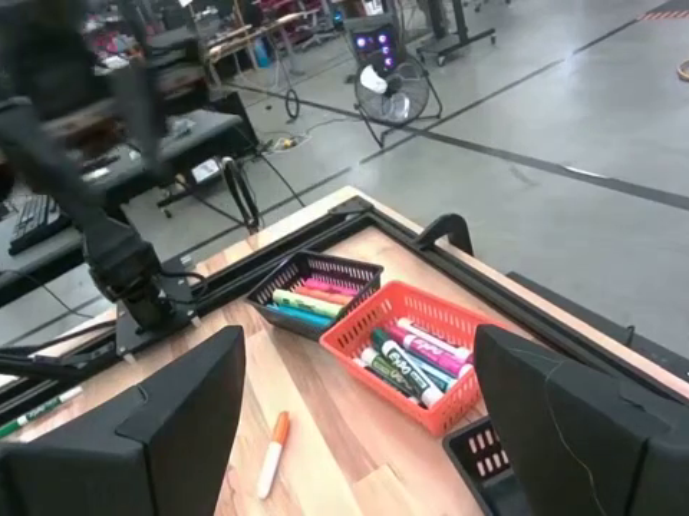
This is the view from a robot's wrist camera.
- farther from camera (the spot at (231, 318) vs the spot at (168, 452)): The spot at (231, 318).
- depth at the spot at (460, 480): 14.6 in.
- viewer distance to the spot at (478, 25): 199.8 in.
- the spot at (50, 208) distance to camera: 43.9 in.
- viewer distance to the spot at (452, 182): 106.5 in.
